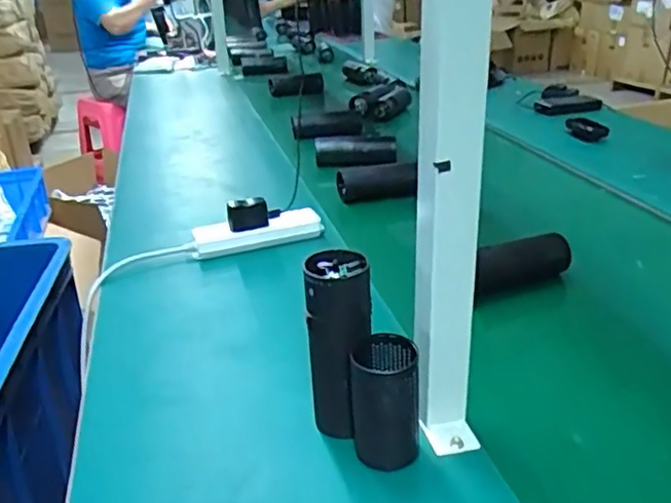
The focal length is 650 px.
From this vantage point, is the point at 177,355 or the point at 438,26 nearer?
the point at 438,26

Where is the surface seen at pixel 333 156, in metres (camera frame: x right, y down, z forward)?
(-0.004, -0.192, 1.310)

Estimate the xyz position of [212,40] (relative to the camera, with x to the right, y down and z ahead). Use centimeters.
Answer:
(-48.2, -82.5, 253.4)

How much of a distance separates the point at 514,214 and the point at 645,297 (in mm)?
402

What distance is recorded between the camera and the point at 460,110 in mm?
460

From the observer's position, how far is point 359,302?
52.3cm

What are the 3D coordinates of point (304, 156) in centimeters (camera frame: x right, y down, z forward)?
(-6.1, -18.9, 129.1)

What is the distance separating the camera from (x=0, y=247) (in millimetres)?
942

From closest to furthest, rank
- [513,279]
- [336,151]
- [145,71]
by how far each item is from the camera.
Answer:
[513,279], [336,151], [145,71]

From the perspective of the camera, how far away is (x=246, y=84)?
7.468 ft

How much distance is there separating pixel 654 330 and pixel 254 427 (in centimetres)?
88.3

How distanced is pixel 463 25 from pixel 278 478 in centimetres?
38.1

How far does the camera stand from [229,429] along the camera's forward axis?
0.603 m

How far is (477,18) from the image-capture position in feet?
1.395

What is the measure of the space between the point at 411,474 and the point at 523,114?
123.2 centimetres

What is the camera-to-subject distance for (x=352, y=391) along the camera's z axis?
0.526 metres

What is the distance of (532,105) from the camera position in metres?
1.590

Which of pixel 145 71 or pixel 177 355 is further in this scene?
pixel 145 71

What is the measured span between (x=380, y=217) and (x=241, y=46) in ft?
5.503

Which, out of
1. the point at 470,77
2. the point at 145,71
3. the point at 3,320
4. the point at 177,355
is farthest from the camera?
the point at 145,71

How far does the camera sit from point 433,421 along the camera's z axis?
571 mm

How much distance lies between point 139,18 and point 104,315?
193.4 cm

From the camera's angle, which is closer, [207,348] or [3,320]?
[207,348]
